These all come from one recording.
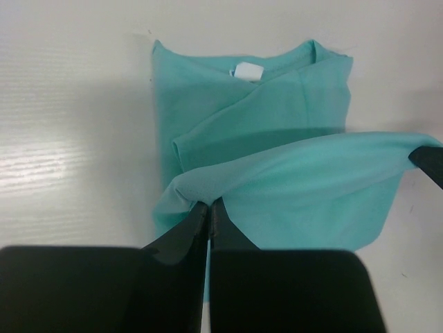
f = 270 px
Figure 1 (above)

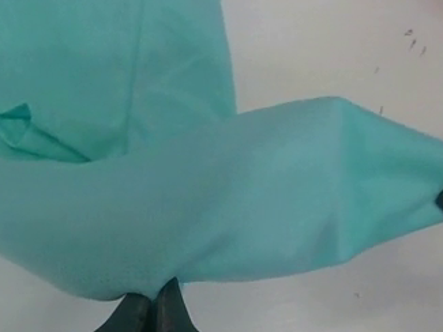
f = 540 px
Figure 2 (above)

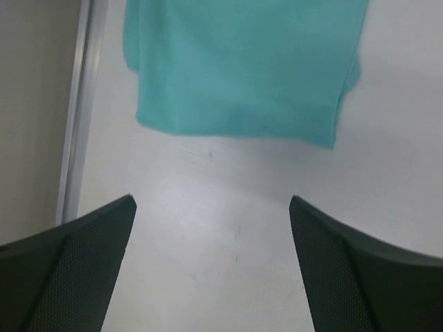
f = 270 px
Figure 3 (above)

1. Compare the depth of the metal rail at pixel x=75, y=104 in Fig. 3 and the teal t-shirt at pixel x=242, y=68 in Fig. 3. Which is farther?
The metal rail is more distant.
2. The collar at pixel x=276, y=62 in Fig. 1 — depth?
26.4 cm.
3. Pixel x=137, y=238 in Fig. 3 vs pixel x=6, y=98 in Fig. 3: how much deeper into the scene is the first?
Looks like 7.8 cm.
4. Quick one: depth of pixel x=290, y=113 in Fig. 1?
Somewhere near 27.0 cm.
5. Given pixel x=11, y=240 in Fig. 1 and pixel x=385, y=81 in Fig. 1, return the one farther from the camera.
My answer is pixel x=385, y=81 in Fig. 1.
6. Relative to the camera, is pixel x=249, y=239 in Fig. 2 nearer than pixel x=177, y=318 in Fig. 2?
no
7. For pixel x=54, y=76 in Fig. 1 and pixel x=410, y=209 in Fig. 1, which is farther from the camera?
Pixel x=410, y=209 in Fig. 1 is further away.
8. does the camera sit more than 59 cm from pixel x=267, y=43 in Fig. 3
no
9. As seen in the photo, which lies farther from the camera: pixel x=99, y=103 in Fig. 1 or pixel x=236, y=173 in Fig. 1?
Pixel x=99, y=103 in Fig. 1 lies farther out.
